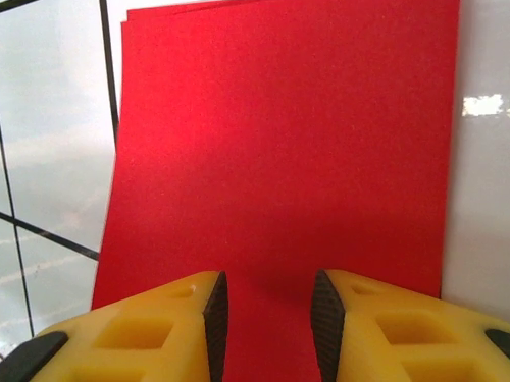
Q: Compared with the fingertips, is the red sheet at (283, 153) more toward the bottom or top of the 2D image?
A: Top.
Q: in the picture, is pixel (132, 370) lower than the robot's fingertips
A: Yes.
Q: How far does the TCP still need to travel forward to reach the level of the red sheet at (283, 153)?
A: 1.2cm.
